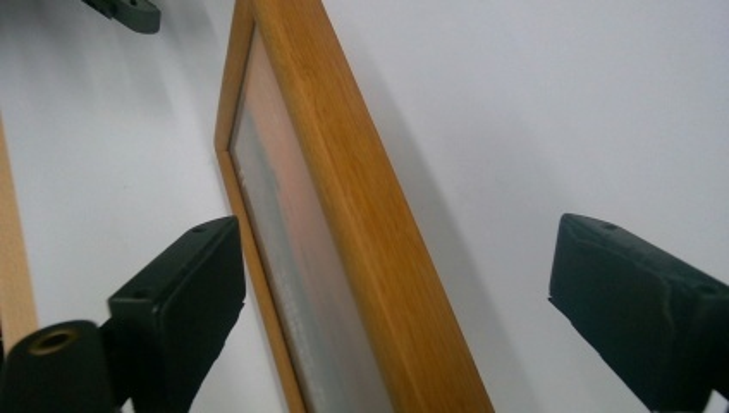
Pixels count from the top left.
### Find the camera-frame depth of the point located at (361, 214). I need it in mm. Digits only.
91

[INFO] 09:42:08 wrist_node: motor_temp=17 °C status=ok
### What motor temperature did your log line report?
The log line reported a motor temperature of 17 °C.

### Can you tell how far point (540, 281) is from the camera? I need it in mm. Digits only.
203

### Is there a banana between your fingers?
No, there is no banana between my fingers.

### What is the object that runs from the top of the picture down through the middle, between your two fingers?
It is a wooden-framed panel that looks like a framed picture.

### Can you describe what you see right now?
I see a wooden-framed panel at a slant against a pale, plain surface, with my two dark gripper fingers on either side of it and a strip of light wood at the left edge.

